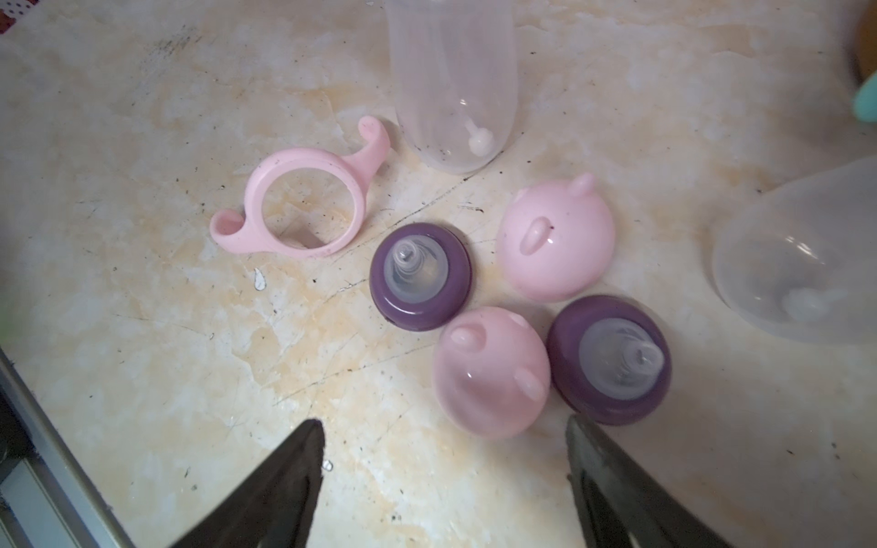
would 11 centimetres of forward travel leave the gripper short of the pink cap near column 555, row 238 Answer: No.
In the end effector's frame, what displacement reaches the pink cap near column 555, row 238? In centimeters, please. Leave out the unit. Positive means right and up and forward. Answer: 5.8, 3.0, 8.8
